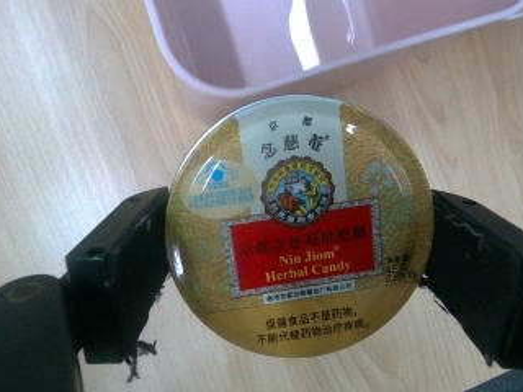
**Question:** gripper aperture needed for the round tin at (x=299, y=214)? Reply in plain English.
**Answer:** Close to 63 mm.

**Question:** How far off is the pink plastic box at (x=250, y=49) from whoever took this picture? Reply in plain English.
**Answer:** Estimated at 249 mm.

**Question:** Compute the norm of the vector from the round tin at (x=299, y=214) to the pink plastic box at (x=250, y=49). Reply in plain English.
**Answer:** 199 mm

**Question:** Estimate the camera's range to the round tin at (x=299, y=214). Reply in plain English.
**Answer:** 82 mm or so.

